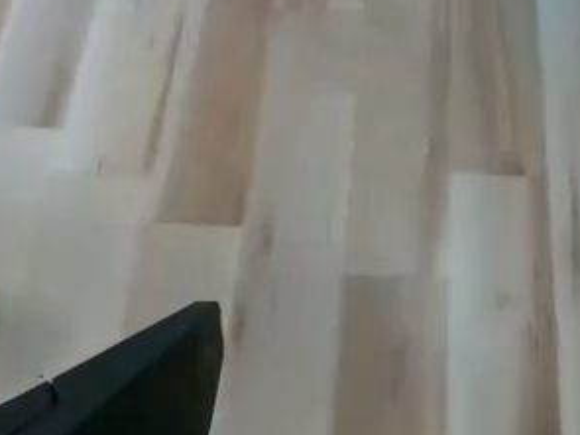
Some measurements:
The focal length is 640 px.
Could you estimate how far the point at x=234, y=138 is from the camera? (Unit: inches)
11.8 in
Find the depth of the point at x=75, y=150. (Unit: inches)
12.1 in
Camera distance of the point at x=301, y=276? (Unit: inches)
10.6 in
For this image, determine the depth of the point at x=136, y=351. (Unit: inches)
3.5 in
Between the point at x=136, y=73 and the point at x=537, y=357, which is at greater depth?
The point at x=136, y=73
How far away does the point at x=24, y=388 sit from the point where this was shot? (Unit: inches)
10.5 in
